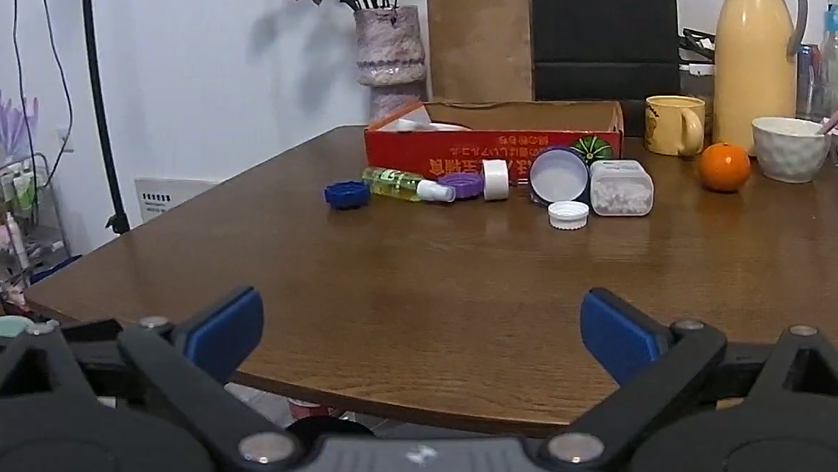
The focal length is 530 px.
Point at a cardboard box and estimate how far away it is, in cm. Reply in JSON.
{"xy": [395, 147], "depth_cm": 68.6}
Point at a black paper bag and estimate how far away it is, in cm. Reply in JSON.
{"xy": [604, 7], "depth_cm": 83.3}
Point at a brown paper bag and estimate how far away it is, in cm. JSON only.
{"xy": [478, 29], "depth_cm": 96.4}
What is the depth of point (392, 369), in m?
0.322
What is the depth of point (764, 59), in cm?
64.5
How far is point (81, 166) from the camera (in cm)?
156.4
